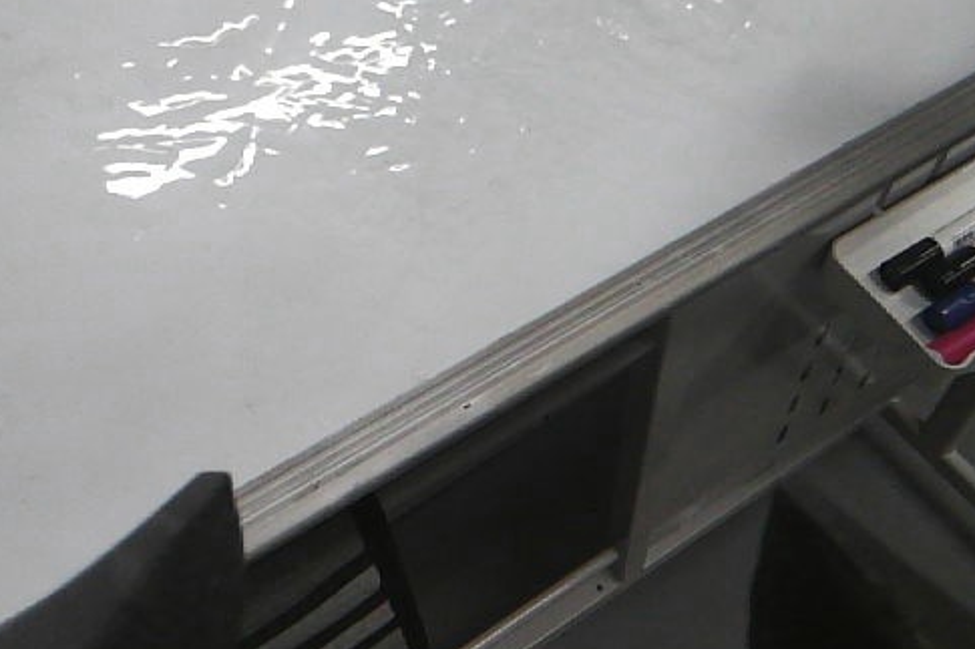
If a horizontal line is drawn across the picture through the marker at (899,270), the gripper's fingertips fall below it.
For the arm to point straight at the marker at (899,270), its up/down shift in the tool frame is 11 centimetres down.
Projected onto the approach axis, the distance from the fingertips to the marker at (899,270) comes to 37 centimetres.
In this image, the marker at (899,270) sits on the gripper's right.
